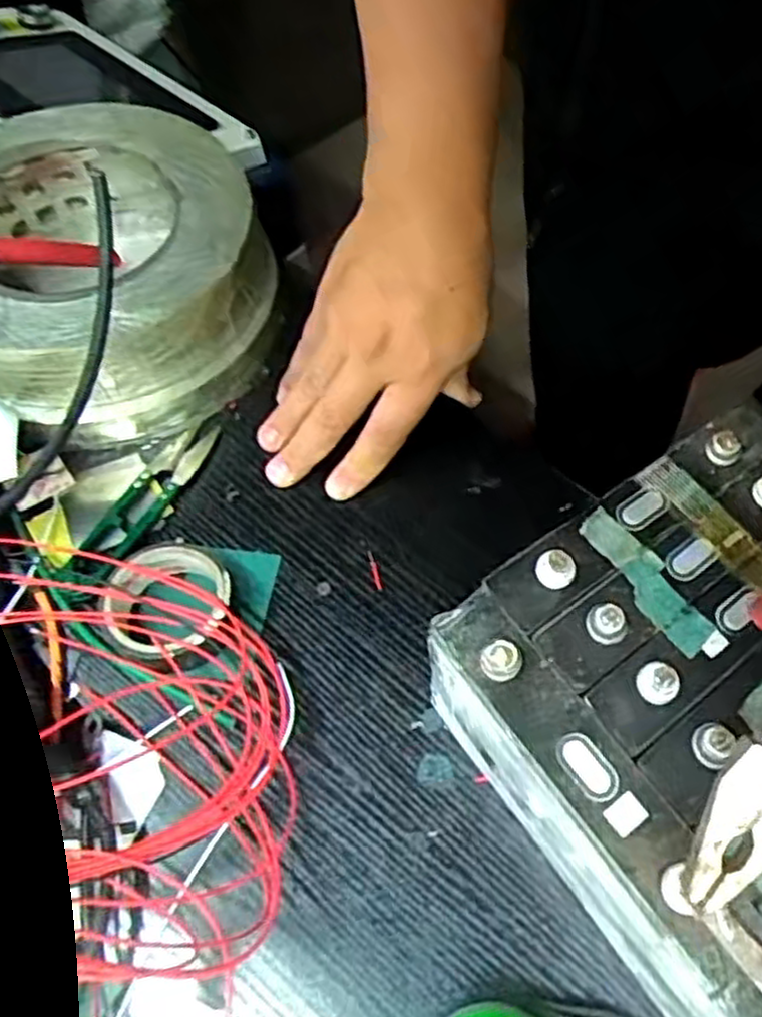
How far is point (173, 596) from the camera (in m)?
0.363
